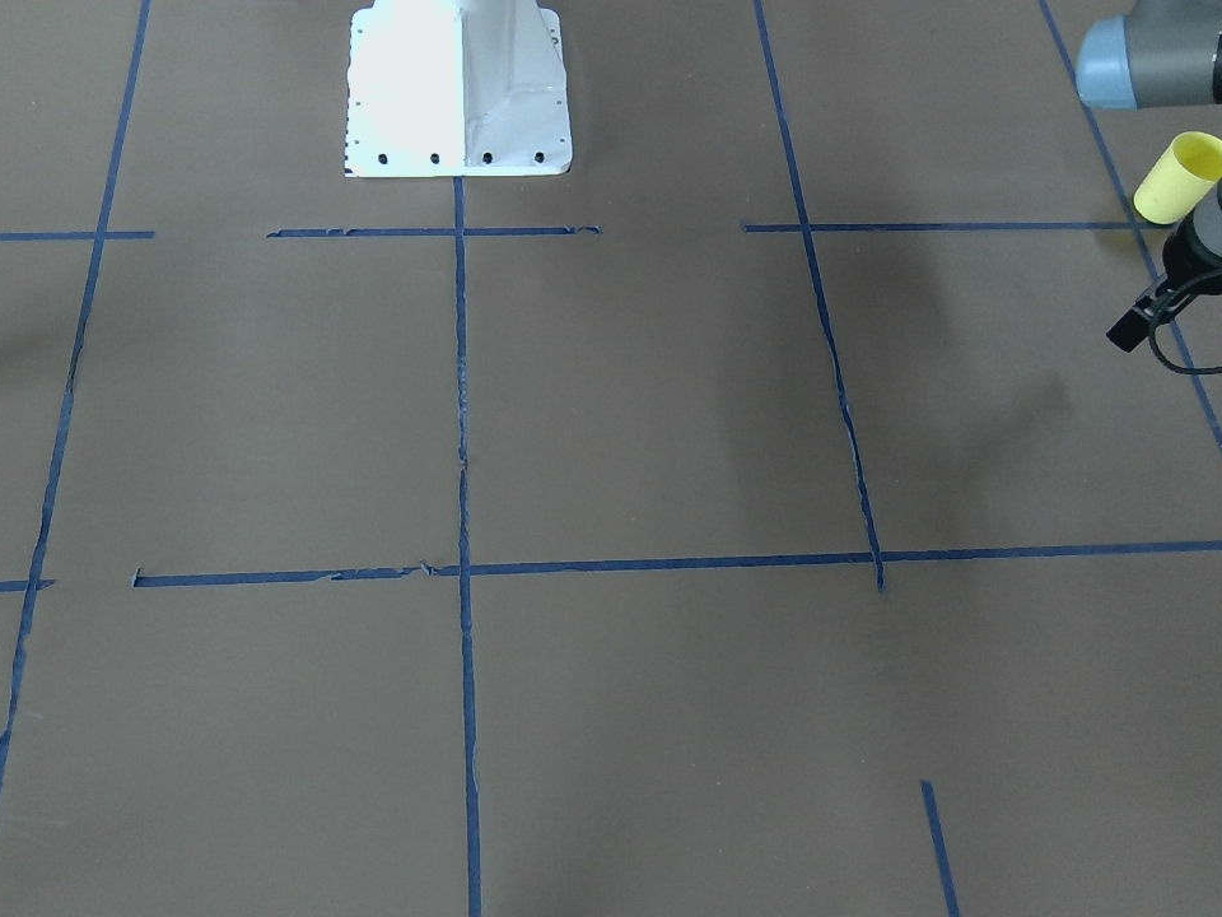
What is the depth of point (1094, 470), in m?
0.909
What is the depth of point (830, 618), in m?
0.832
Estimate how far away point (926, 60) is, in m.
1.136
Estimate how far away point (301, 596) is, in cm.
81.5
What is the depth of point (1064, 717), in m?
0.804
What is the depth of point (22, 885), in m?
0.710
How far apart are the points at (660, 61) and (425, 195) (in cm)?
36.4
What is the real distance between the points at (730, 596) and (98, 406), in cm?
65.0
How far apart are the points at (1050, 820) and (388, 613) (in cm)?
60.6
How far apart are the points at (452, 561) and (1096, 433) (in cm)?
68.4
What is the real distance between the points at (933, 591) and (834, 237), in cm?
41.9
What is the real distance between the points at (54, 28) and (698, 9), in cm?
81.5
